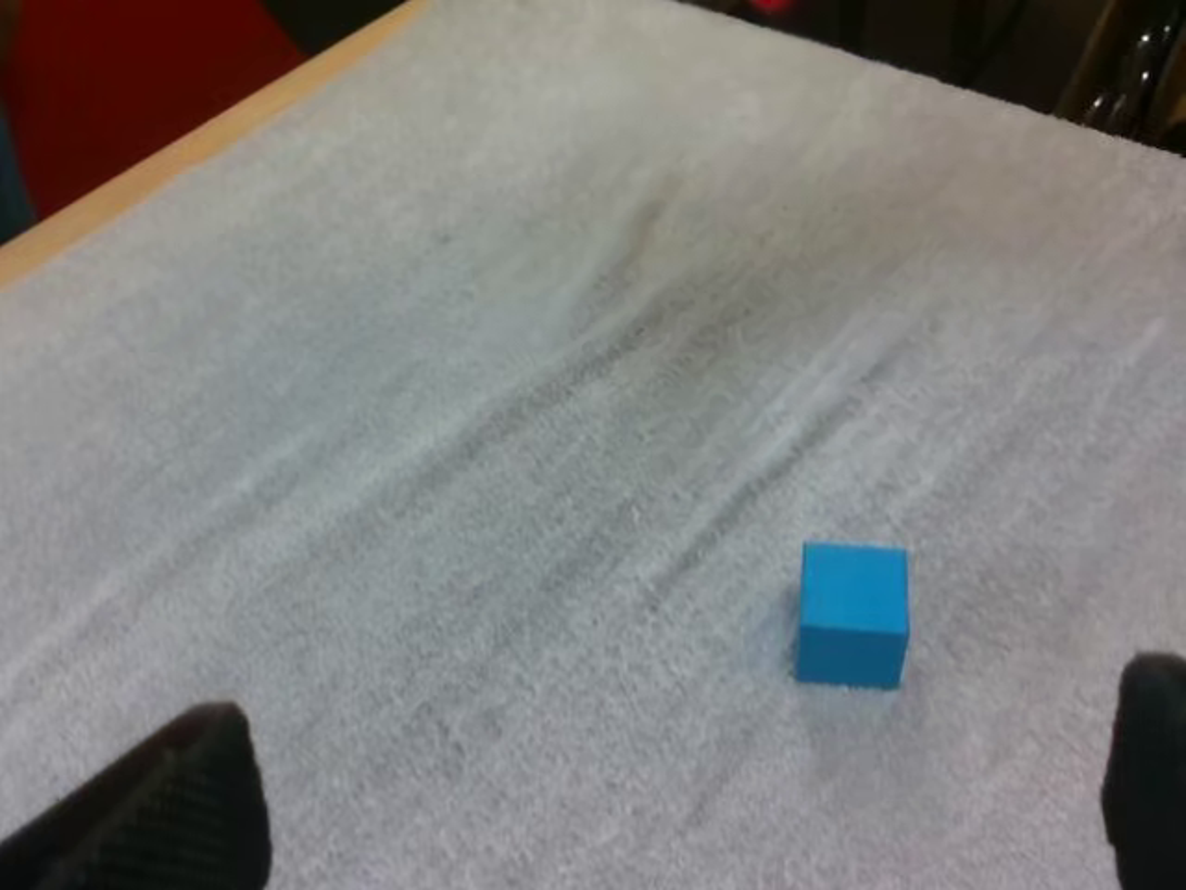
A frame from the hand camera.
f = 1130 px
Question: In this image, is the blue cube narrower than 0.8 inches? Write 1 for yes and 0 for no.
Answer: 0

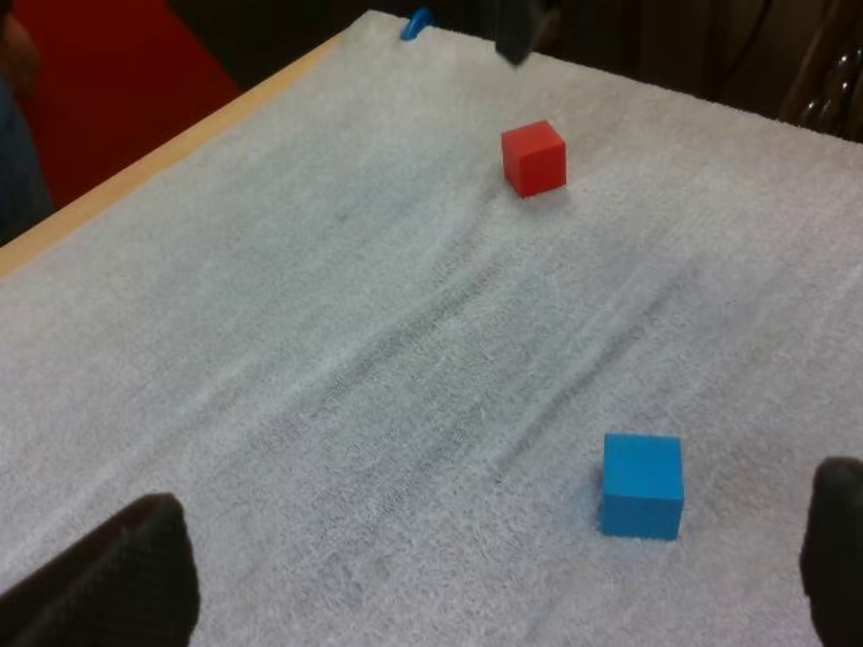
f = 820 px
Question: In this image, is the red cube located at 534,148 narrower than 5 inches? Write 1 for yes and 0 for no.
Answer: 1

